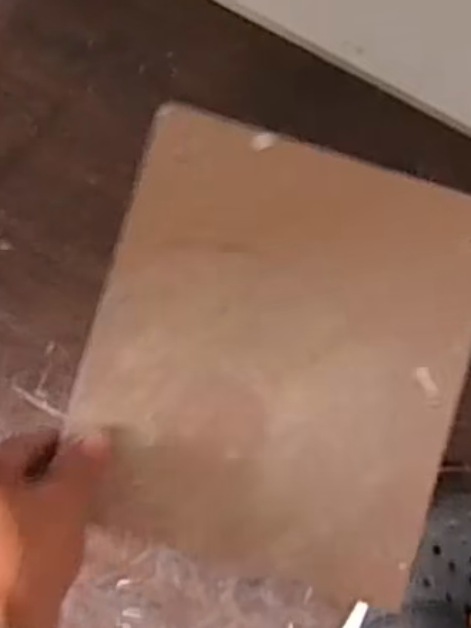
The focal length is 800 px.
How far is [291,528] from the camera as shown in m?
0.504

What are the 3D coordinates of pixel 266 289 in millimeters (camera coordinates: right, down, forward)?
(18, -16, 490)

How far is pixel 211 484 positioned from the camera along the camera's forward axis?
494 millimetres

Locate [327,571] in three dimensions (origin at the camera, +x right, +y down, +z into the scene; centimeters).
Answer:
(5.3, 15.1, 50.7)

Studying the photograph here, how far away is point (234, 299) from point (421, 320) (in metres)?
0.114

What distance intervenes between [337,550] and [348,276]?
164 mm

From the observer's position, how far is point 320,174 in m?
0.484

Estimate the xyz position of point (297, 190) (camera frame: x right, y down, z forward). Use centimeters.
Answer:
(3.7, -7.5, 48.4)

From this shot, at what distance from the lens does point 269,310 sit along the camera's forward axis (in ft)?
1.611

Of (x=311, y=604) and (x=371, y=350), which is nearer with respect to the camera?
(x=371, y=350)

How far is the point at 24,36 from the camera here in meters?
0.695

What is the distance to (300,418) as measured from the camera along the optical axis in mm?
498

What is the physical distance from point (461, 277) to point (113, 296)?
0.212 m

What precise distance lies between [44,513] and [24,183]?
37.2 cm

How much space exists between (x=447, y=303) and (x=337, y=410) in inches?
3.68

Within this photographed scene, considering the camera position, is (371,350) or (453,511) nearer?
(371,350)

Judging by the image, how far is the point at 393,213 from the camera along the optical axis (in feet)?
1.613

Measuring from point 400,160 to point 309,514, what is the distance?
1.321ft

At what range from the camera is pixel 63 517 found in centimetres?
42.4

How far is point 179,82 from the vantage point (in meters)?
0.729

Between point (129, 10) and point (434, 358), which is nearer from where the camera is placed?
point (434, 358)
